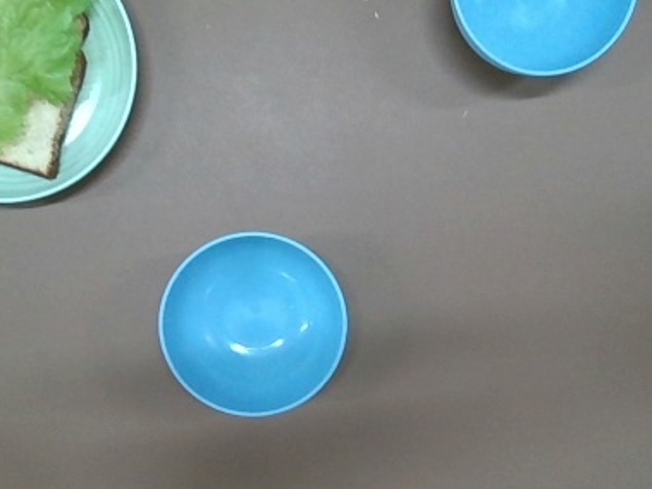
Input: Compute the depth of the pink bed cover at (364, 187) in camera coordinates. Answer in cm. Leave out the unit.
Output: not found
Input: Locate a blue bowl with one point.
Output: (253, 326)
